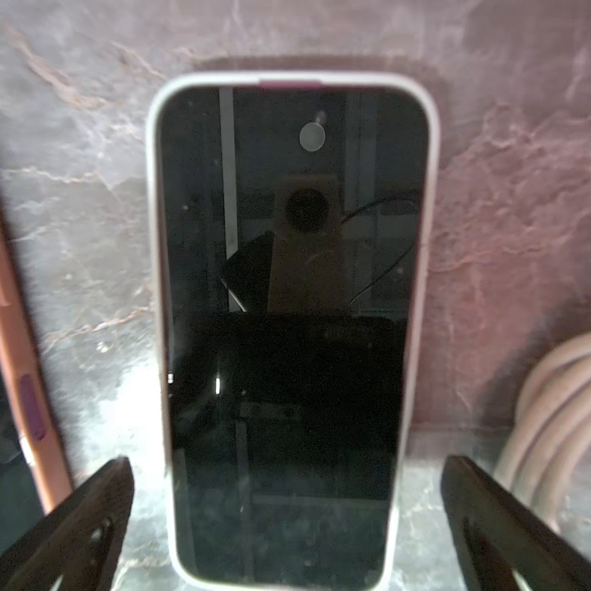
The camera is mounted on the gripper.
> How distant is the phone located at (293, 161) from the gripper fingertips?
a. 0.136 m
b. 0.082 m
b
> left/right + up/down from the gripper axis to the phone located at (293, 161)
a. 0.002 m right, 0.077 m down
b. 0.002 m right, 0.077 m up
b
